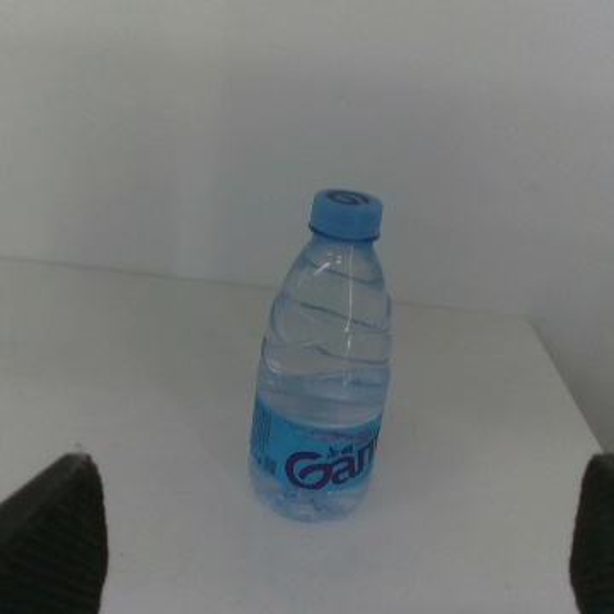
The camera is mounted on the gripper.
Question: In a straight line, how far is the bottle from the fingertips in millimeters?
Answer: 235 mm.

